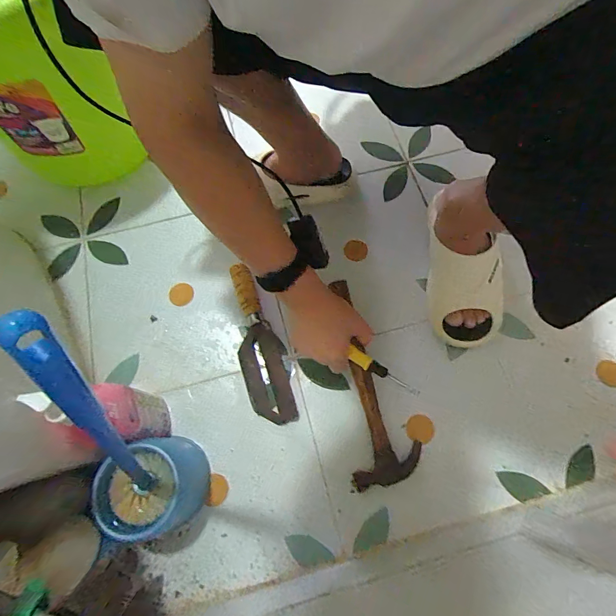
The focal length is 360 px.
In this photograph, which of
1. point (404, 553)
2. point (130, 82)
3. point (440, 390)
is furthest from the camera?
point (440, 390)

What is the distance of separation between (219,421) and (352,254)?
334 millimetres

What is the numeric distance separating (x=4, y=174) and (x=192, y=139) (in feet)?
2.00

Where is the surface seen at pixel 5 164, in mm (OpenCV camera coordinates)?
(-609, -290, 735)

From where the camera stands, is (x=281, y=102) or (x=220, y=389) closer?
(x=281, y=102)

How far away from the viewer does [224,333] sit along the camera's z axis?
0.58 meters

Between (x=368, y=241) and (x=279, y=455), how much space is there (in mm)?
374

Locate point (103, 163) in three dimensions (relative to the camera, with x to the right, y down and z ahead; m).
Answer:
(-0.430, -0.303, 0.767)

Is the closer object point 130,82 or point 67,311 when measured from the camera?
point 130,82

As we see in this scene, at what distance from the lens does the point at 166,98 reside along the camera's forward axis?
13.44 inches

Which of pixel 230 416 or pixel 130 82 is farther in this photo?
pixel 230 416

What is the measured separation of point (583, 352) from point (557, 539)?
0.936ft

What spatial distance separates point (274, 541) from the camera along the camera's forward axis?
0.47m

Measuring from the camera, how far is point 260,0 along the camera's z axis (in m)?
0.21

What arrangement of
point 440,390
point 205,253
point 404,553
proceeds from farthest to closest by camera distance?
point 205,253
point 440,390
point 404,553

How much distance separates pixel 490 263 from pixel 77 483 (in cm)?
61.6

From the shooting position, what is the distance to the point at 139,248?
626 millimetres

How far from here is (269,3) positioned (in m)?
0.21

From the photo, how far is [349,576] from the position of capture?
452 mm

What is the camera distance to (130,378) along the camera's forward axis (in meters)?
0.55

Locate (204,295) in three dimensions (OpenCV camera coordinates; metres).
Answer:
(-0.171, -0.021, 0.601)

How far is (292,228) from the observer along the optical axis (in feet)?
1.48

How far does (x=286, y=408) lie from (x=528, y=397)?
35.3cm
